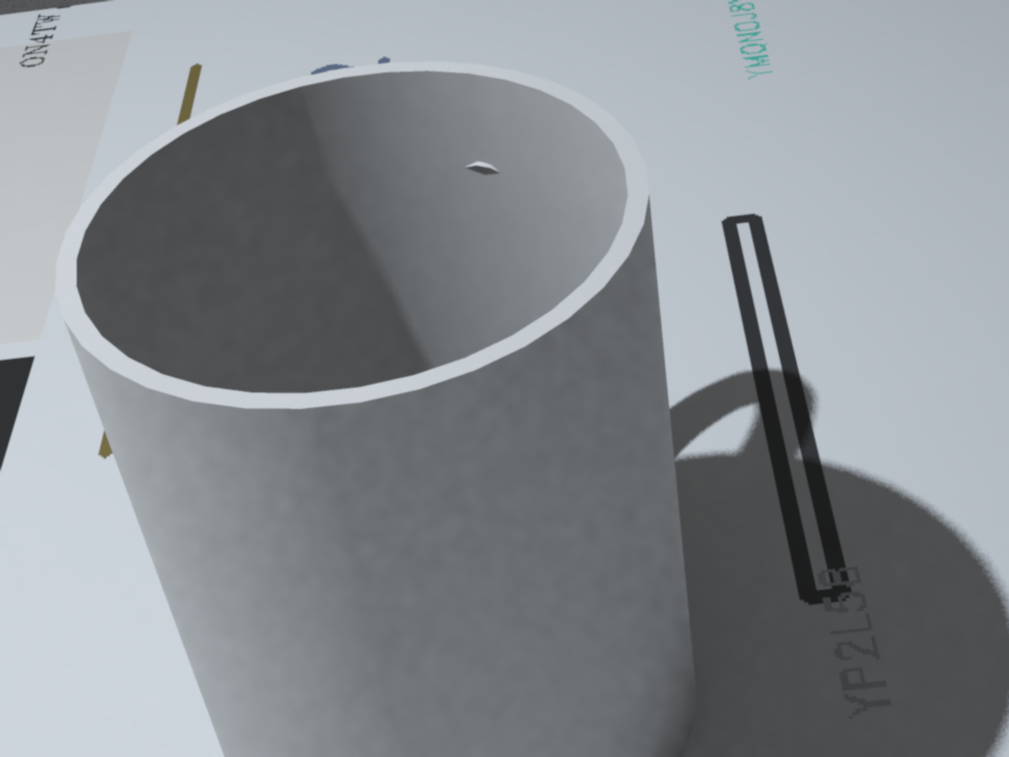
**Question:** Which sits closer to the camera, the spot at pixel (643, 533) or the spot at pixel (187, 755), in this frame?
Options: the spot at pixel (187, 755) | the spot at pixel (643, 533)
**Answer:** the spot at pixel (643, 533)

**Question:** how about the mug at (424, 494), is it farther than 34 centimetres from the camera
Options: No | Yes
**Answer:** No

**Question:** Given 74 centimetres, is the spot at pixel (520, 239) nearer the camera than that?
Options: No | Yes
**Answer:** Yes

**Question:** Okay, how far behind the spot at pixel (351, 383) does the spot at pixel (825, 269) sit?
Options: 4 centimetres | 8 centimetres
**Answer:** 8 centimetres

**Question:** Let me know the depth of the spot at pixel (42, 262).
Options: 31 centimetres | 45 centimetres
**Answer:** 45 centimetres

